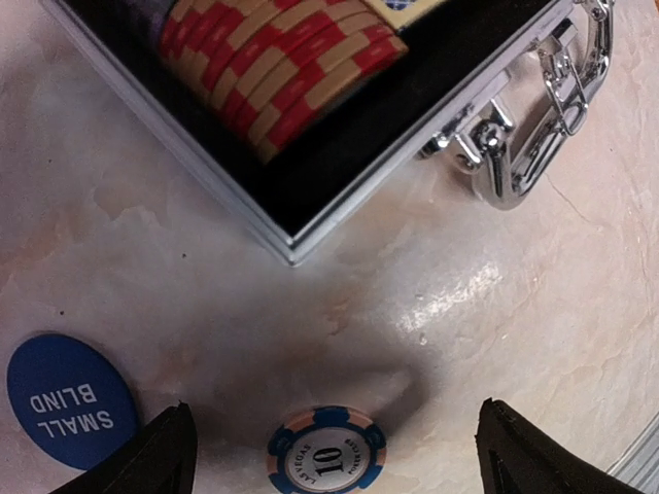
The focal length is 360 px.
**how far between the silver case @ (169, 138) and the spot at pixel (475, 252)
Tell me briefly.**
Roughly 3.7 in in a straight line.

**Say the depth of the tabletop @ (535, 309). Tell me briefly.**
4.7 in from the camera.

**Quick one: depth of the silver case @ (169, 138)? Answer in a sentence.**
Its depth is about 2.3 in.

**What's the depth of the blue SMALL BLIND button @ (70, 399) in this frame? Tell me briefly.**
Roughly 3.3 in.

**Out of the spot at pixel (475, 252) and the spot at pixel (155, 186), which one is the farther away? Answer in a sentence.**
The more distant is the spot at pixel (475, 252).

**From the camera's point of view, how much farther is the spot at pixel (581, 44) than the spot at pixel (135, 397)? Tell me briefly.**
Just about 0.9 in.

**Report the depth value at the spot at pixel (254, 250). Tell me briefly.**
Around 3.8 in.

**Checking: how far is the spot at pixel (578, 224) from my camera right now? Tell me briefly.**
4.8 in from the camera.

